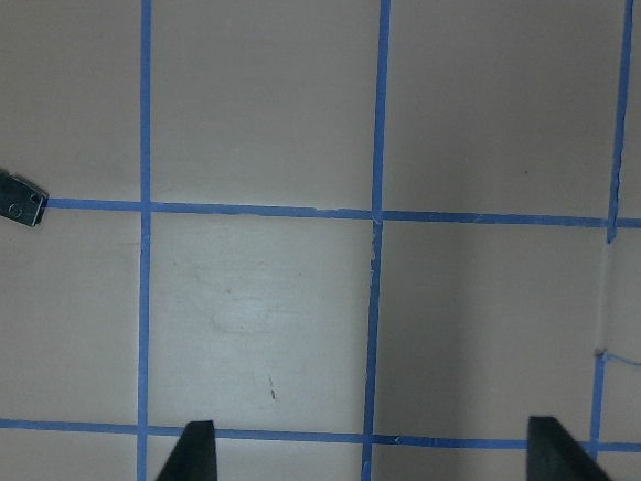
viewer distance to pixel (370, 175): 52.6 cm.
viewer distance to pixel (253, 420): 54.5 cm.
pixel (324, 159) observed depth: 52.6 cm.
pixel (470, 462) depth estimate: 54.2 cm.
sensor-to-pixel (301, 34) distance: 51.9 cm.
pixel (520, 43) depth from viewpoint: 51.4 cm.
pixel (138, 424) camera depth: 54.9 cm.
